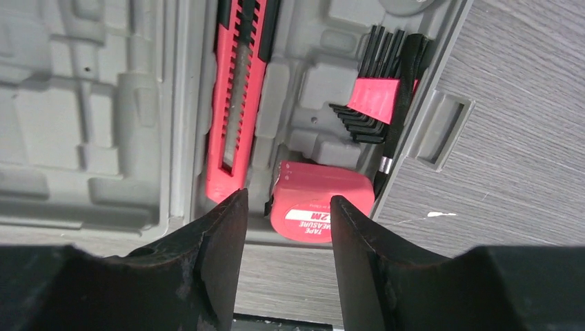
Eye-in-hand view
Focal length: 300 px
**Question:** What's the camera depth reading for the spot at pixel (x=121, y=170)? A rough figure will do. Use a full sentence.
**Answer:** The spot at pixel (x=121, y=170) has a depth from the camera of 7in.

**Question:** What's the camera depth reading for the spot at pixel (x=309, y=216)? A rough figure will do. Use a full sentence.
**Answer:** The spot at pixel (x=309, y=216) has a depth from the camera of 7in.

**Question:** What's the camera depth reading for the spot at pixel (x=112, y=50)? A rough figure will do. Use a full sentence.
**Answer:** The spot at pixel (x=112, y=50) has a depth from the camera of 6in.

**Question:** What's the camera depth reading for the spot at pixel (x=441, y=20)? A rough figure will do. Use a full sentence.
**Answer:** The spot at pixel (x=441, y=20) has a depth from the camera of 6in.

